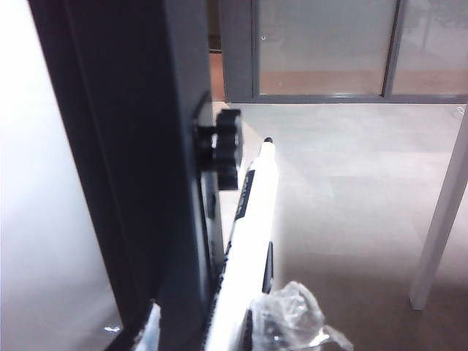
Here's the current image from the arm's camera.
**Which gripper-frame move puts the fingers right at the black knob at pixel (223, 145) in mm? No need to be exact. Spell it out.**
right by five millimetres, up by forty-three millimetres, forward by fifteen millimetres

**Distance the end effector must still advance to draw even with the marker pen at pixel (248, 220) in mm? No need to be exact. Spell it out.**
forty-three millimetres

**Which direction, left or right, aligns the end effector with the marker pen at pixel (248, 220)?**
right

